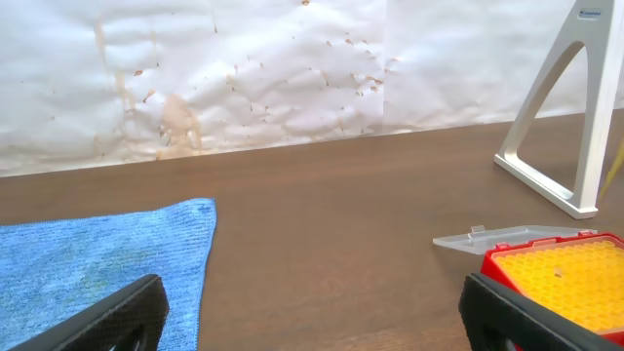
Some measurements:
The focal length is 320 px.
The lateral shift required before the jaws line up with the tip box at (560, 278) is nineteen centimetres to the right.
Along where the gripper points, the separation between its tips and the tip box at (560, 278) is twelve centimetres.
